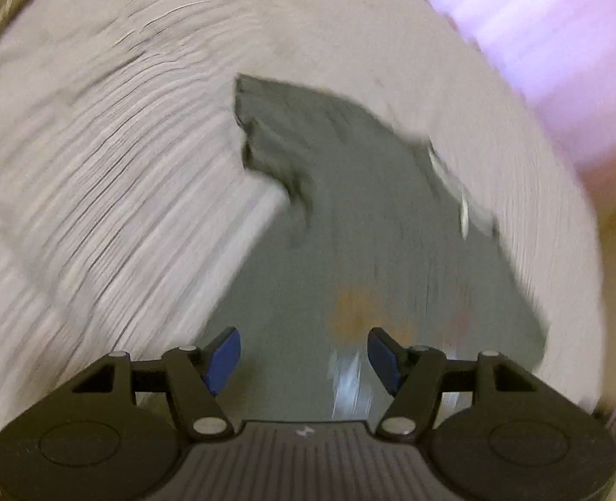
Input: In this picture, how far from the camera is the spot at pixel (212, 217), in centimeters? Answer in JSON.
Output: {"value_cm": 26.4}
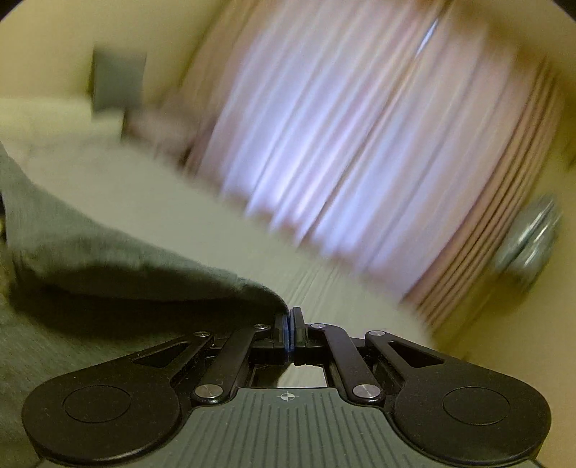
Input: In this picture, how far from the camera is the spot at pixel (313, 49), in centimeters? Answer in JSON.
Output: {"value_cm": 108.3}
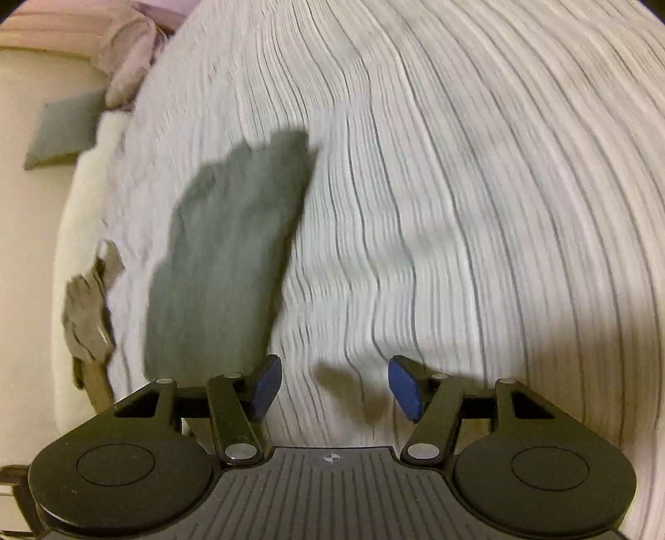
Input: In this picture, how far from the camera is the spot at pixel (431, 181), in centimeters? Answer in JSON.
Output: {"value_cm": 12.6}
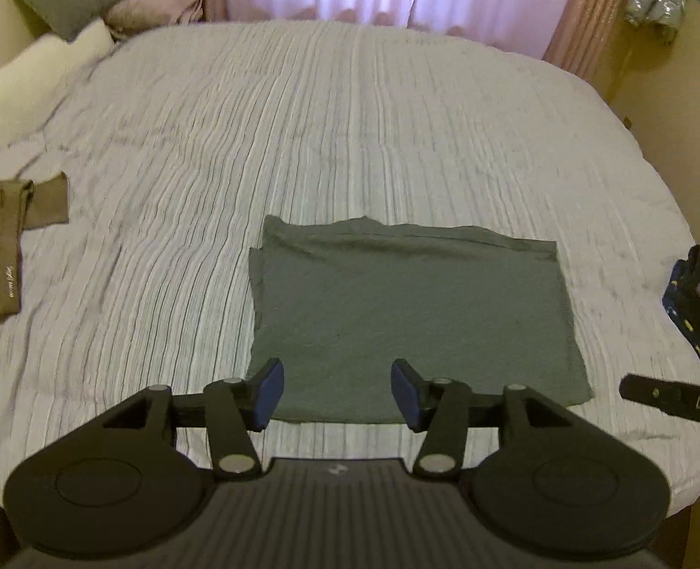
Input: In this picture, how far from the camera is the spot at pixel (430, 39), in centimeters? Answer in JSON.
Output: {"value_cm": 89.2}
